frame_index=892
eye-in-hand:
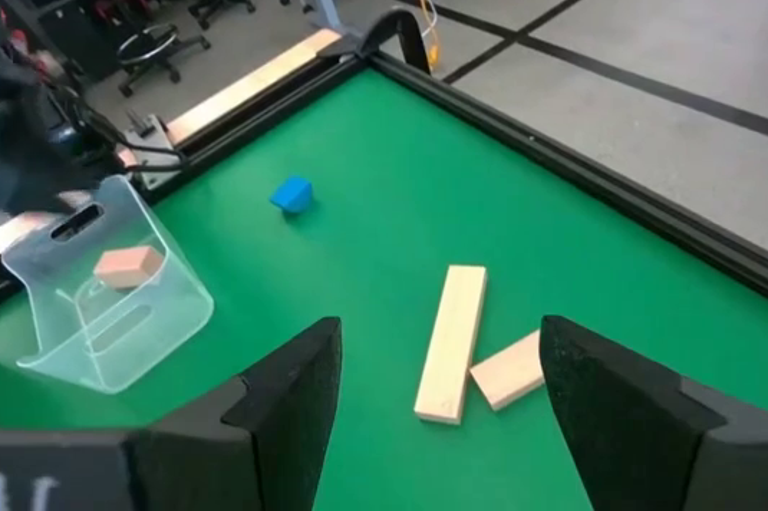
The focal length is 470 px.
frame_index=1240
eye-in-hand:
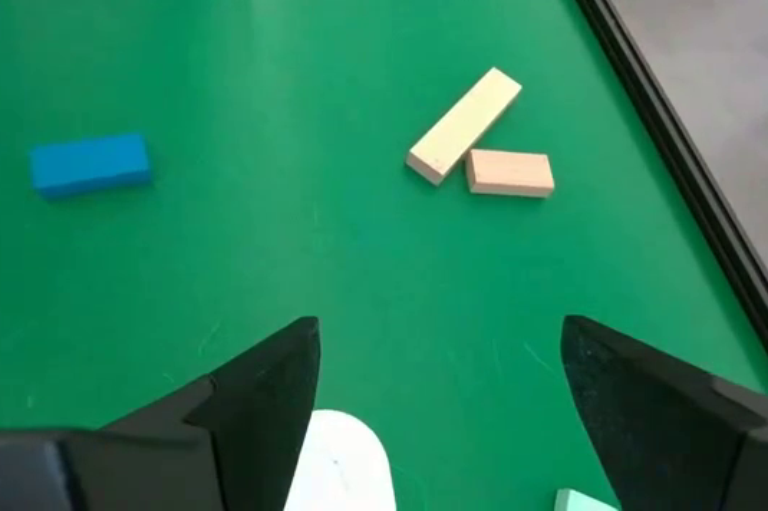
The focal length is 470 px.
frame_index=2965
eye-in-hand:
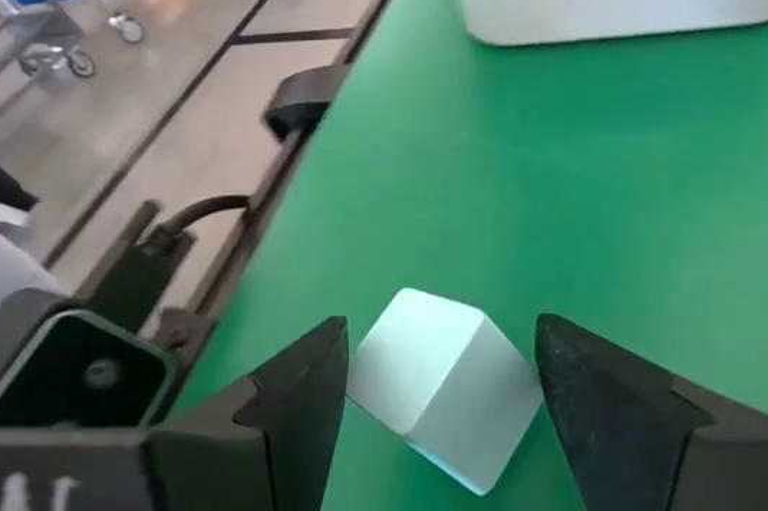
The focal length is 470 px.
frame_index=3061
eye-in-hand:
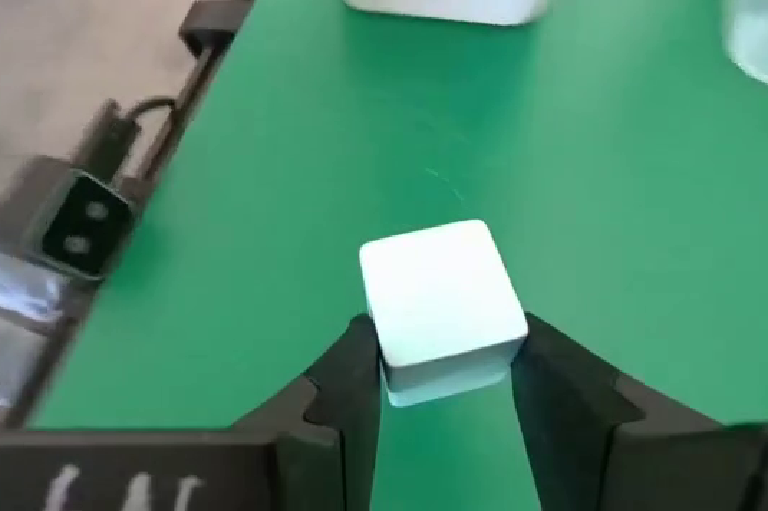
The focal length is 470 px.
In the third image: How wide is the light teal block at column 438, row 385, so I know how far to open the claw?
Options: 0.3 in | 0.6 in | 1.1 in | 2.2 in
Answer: 1.1 in
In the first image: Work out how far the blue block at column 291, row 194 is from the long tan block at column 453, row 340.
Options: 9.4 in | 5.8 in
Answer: 9.4 in
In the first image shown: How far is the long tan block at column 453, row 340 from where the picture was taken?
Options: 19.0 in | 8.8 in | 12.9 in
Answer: 12.9 in
